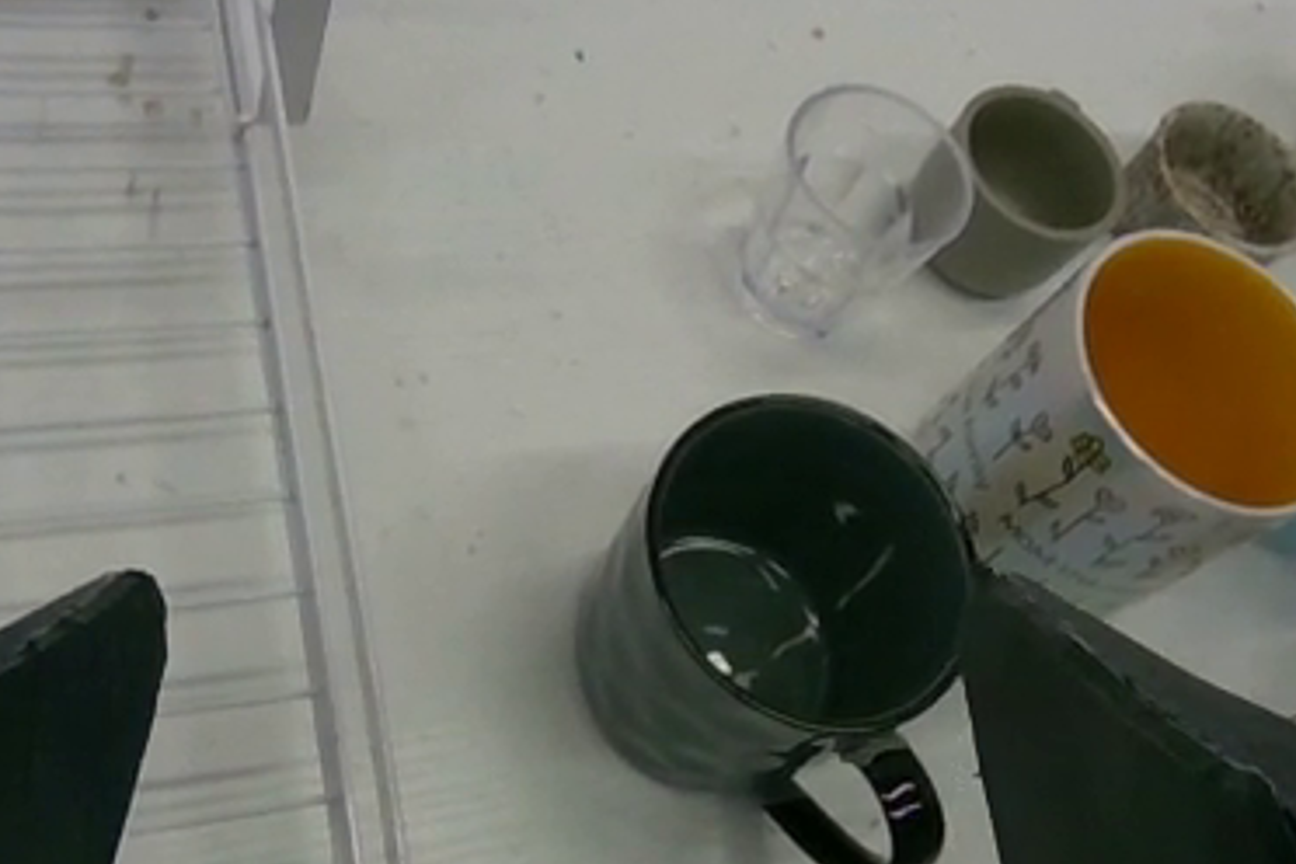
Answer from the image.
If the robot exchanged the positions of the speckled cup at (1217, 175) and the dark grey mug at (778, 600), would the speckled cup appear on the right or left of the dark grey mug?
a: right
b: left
b
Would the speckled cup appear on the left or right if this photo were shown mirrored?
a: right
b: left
b
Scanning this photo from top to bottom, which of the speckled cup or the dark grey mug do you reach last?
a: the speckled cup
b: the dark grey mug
b
